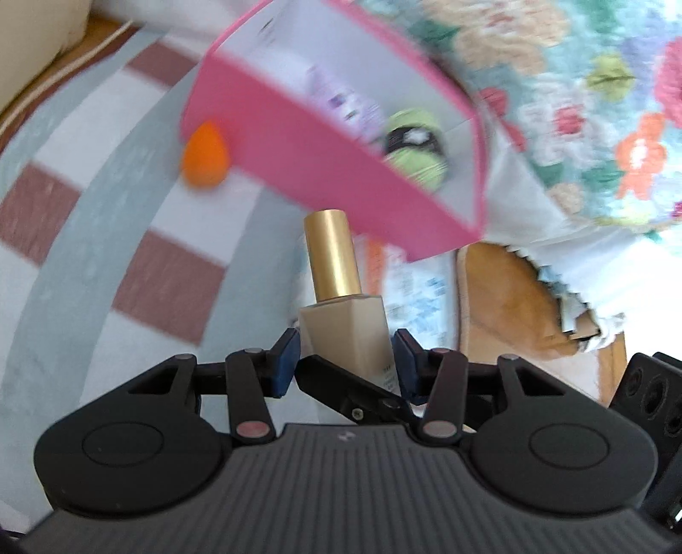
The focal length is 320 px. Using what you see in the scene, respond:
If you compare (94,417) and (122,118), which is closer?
(94,417)

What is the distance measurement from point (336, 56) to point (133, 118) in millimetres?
254

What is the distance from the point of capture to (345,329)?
0.145m

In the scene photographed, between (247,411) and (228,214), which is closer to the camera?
(247,411)

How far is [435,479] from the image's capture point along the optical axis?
0.045 meters

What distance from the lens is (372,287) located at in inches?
11.18

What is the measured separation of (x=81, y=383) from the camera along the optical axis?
14.5 cm

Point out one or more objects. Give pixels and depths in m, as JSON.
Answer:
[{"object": "rug", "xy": [85, 239], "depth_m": 0.174}, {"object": "orange sponge", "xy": [206, 158], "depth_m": 0.219}]

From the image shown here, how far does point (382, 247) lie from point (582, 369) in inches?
40.95

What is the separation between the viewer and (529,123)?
343mm

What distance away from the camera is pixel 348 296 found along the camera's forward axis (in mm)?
154

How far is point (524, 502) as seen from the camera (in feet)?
0.117

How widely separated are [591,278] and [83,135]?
0.863 meters

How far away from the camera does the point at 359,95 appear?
0.390m

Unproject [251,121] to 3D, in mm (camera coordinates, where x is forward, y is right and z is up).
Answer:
(216, -69, 107)

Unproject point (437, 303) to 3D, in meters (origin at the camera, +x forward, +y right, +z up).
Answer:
(0.355, 0.108, -0.046)

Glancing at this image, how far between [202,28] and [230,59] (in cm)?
20.6

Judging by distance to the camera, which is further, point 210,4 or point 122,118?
point 210,4
